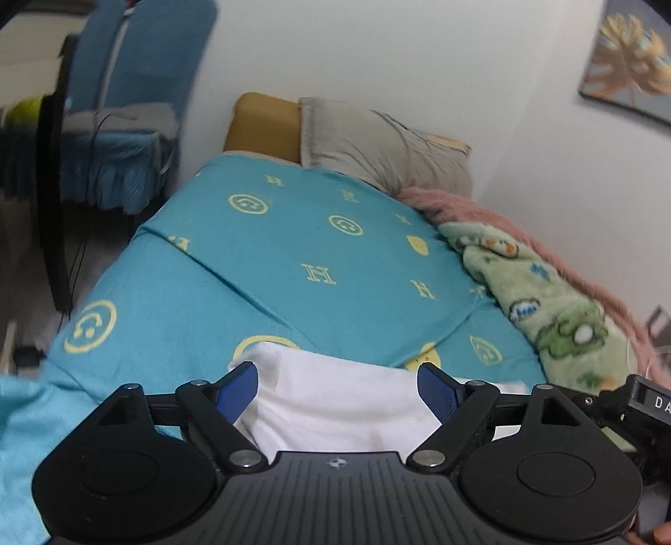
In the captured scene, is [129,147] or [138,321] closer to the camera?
[138,321]

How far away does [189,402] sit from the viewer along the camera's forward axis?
8.3cm

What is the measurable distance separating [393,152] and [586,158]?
70.7 centimetres

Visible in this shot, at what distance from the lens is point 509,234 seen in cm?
73.0

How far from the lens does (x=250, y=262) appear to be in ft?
1.305

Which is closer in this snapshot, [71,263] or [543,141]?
[71,263]

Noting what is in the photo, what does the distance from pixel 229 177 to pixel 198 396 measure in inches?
25.28

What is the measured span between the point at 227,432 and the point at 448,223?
0.809 metres

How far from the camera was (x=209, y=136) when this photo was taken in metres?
0.995

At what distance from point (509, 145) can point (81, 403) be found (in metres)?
1.555

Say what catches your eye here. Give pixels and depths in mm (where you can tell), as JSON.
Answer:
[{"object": "teal bedsheet", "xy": [293, 260], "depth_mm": 447}, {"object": "pink fleece", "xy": [482, 210], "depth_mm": 814}, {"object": "white garment", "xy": [335, 403]}, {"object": "grey pillow", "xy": [377, 147], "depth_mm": 910}, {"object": "green cartoon blanket", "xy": [544, 310], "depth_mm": 554}, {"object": "dark stand", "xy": [50, 201]}]

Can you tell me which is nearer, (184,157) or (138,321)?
(138,321)

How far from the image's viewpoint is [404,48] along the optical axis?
878 millimetres

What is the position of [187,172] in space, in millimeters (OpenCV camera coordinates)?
(-597, -473, 1062)

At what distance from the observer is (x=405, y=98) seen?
1001mm

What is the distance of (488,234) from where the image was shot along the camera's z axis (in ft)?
2.326

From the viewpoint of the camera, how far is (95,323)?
0.242 m

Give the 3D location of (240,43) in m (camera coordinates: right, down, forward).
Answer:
(-0.350, -0.882, 0.806)
